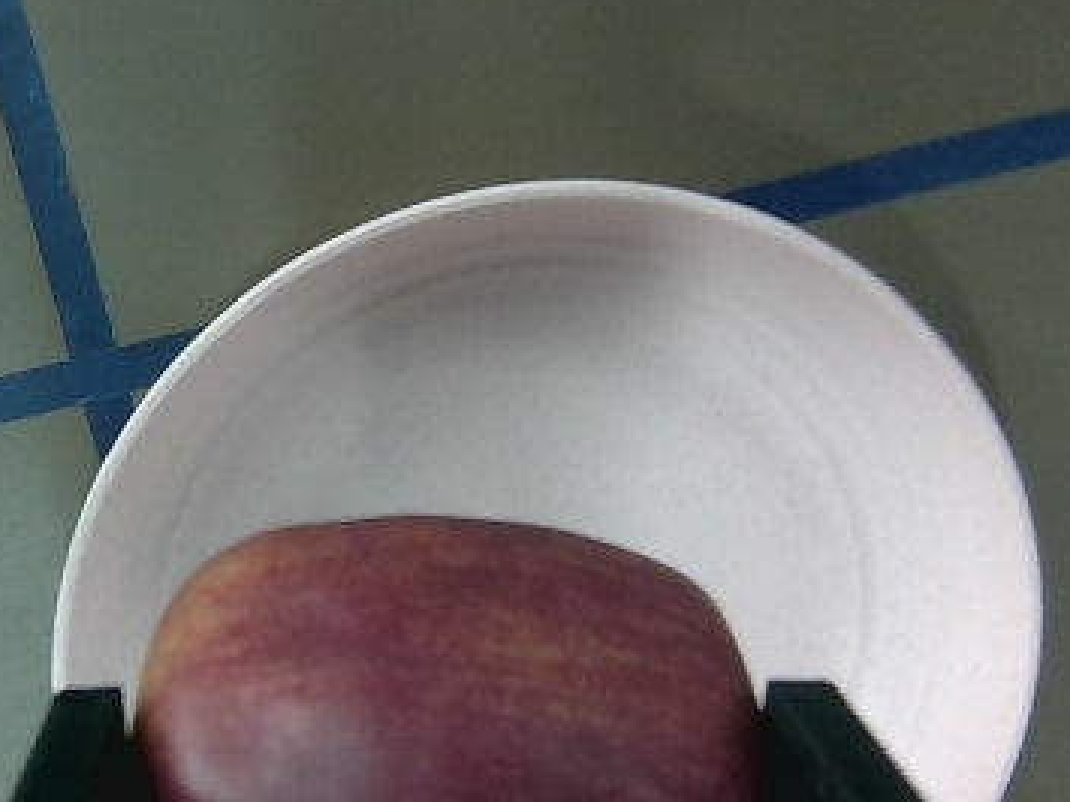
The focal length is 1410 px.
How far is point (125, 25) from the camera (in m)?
0.27
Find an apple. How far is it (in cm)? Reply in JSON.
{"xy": [453, 746], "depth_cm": 13.8}
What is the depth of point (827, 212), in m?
0.29
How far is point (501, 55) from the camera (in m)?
0.28
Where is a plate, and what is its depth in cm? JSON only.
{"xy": [649, 369], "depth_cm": 28.7}
